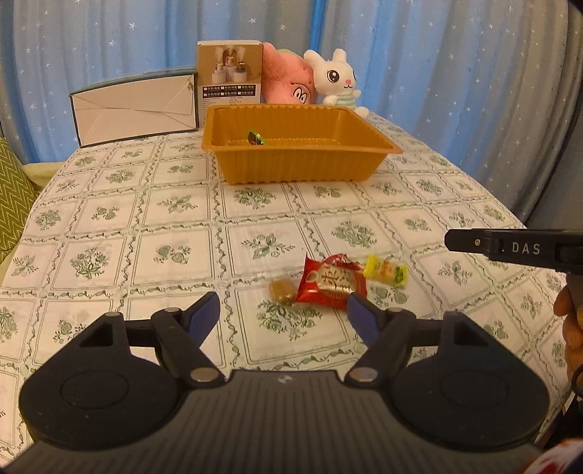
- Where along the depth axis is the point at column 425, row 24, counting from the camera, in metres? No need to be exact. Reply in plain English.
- The distance from the camera to the point at column 425, row 24 is 0.61m.
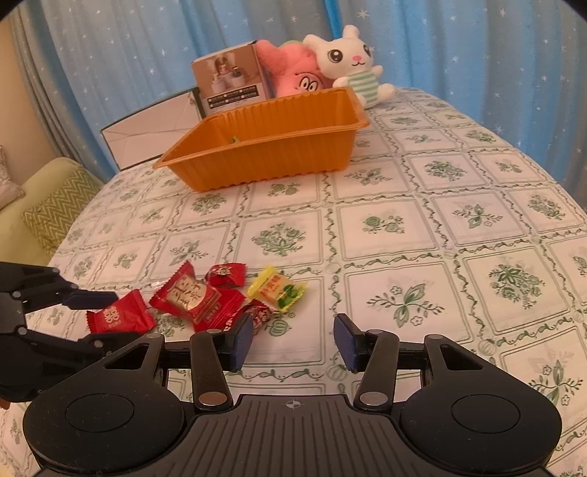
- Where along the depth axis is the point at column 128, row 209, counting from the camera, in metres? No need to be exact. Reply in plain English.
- The distance from the camera to the point at column 128, row 209 is 0.40m.
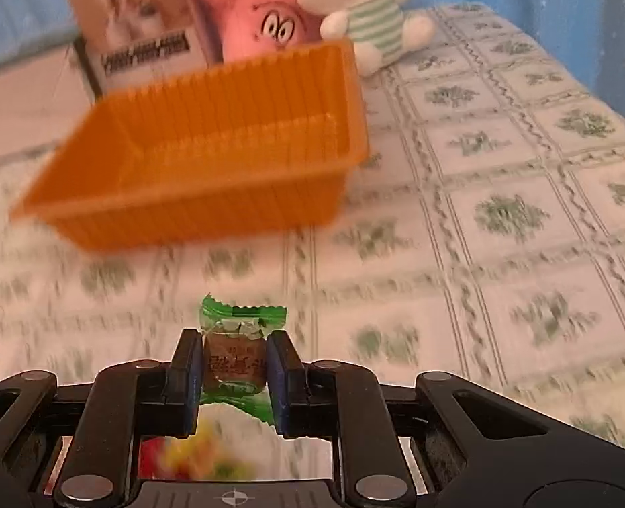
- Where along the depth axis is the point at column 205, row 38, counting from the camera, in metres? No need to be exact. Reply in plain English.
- The distance from the camera to the point at column 205, row 38 is 0.53m.
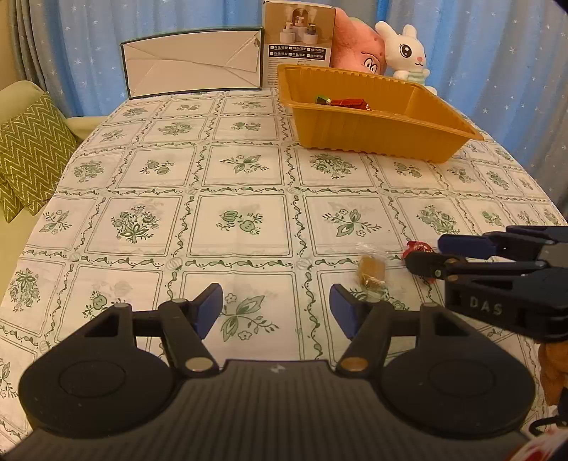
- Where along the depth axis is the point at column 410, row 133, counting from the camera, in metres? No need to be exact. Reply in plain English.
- The distance from the camera to the point at column 410, row 133 is 0.27m.
